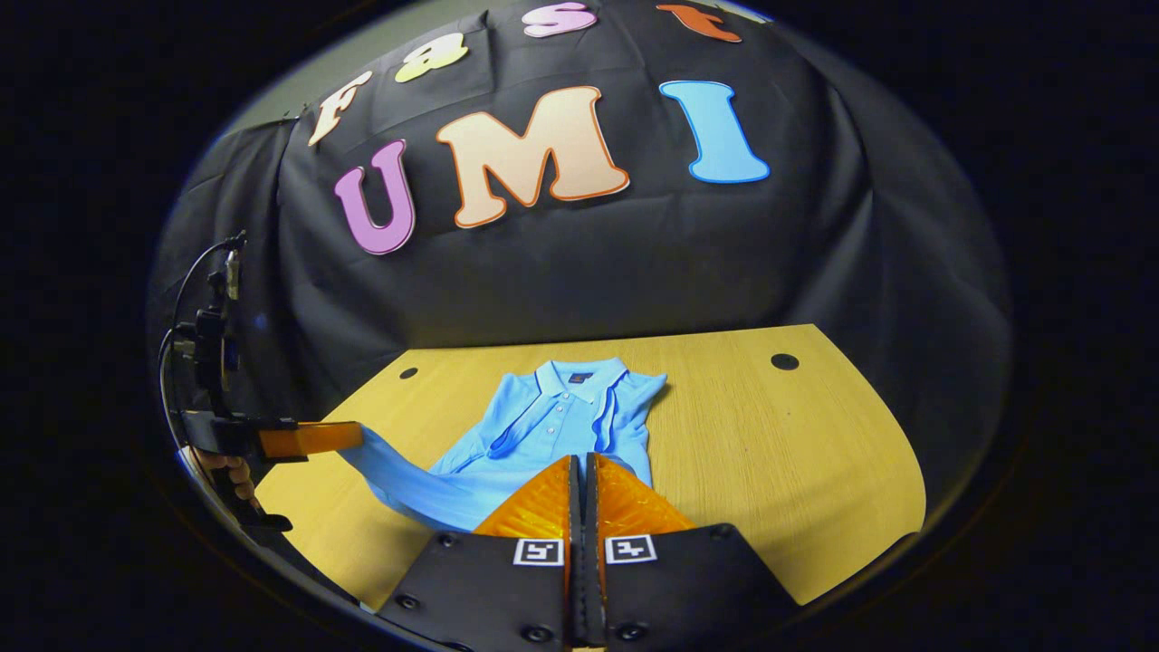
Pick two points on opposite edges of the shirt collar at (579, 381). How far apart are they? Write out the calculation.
Physical span ≈ 13.9 cm
Edge pixels: (538, 383), (618, 380)
Apparent span = √((618 - 538)² + (383 - 380)²) = 80 px
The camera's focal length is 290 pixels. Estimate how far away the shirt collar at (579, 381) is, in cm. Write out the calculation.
Distance = focal length × physical span / apparent span = 290 × 13.9 / 80 = 50.4 cm
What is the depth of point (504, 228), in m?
0.526
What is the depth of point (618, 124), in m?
0.403
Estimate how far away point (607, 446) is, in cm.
33.1
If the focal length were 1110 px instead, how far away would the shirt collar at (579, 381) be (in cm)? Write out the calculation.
Distance = focal length × physical span / apparent span = 1110 × 13.9 / 80 = 192.9 cm
